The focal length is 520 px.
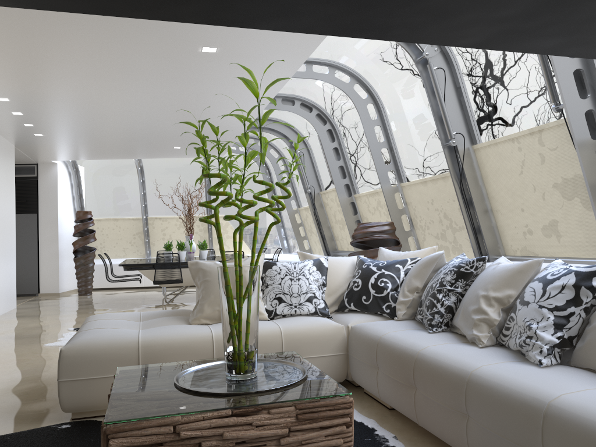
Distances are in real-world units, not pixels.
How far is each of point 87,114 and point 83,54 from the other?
2463 mm

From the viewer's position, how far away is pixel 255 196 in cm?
250

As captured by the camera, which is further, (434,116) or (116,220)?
(116,220)

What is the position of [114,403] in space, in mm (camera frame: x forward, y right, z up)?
(2068, -733, -719)

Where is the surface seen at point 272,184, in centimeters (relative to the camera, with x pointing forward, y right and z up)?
(250, -13, 19)

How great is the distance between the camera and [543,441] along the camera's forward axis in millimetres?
1811

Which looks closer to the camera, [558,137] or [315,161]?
[558,137]

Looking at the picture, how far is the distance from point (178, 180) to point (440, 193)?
8048 millimetres

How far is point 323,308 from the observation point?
3.83m

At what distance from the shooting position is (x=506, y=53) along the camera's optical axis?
4.34m

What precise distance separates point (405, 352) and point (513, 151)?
8.30 feet

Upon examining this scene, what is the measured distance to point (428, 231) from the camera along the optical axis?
630cm

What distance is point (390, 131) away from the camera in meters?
6.54

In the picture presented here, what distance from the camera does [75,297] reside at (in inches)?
421

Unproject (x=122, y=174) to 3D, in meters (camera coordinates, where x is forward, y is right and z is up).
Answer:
(12.33, -4.19, 1.16)

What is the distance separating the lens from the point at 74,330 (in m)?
6.46

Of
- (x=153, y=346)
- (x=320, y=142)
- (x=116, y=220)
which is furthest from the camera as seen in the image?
(x=116, y=220)

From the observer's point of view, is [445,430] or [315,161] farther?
[315,161]

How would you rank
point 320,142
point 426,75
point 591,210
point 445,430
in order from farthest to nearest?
1. point 320,142
2. point 426,75
3. point 591,210
4. point 445,430

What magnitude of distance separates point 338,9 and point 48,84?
6.45 metres

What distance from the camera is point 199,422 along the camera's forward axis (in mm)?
1930

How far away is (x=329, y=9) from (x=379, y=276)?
3.71 m

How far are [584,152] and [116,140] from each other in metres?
7.62
